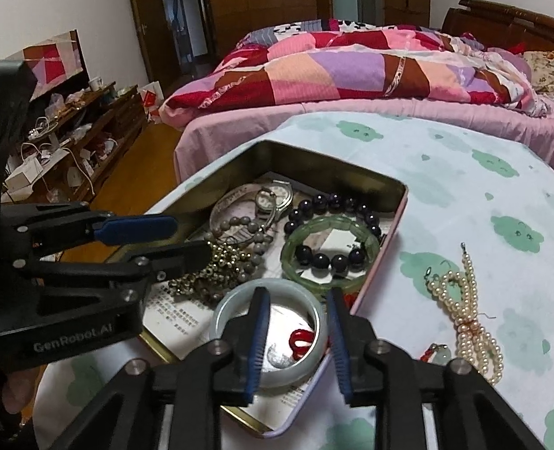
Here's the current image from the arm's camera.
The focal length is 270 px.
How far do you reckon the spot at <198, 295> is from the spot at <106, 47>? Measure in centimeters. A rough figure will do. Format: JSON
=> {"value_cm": 293}
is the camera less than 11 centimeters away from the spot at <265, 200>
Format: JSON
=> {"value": false}
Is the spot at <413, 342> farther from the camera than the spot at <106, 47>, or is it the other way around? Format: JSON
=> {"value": "spot at <106, 47>"}
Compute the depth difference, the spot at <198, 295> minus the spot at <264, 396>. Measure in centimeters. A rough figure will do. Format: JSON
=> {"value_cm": 5}
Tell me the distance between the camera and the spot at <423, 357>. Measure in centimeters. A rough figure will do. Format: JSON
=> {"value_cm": 14}
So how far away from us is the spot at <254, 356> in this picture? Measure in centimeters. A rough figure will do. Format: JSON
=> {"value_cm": 8}
